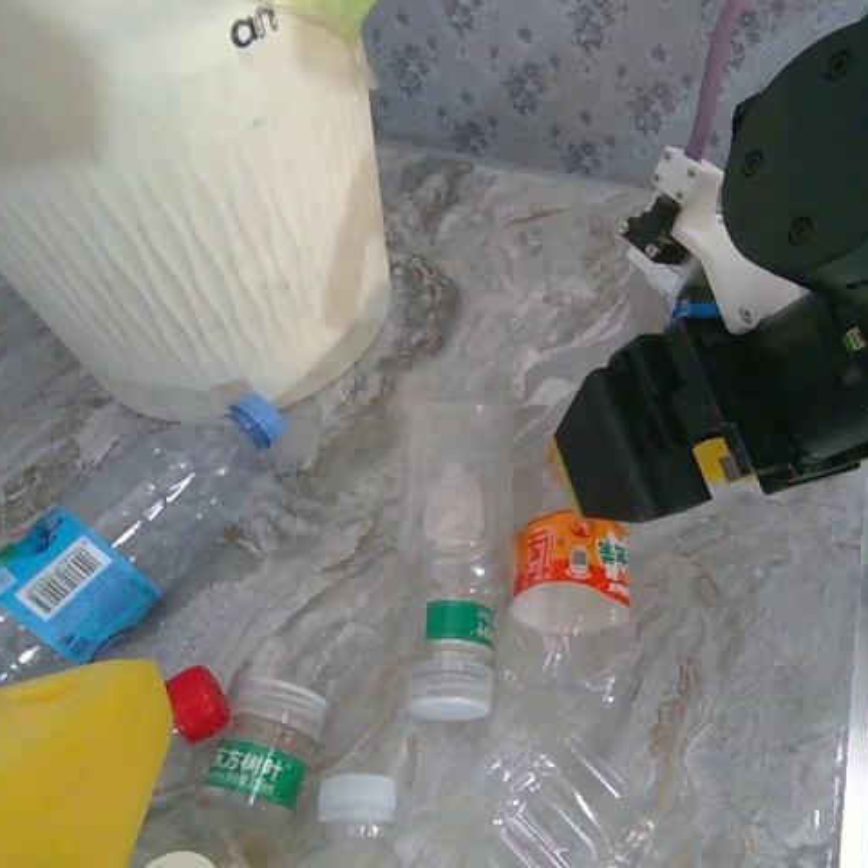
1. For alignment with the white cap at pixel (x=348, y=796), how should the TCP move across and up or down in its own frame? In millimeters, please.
left 69 mm and down 187 mm
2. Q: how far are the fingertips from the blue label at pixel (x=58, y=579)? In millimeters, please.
roughly 315 mm
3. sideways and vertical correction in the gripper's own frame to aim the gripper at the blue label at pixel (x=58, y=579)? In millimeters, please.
left 212 mm and down 129 mm
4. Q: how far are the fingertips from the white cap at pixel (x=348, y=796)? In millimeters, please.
roughly 237 mm
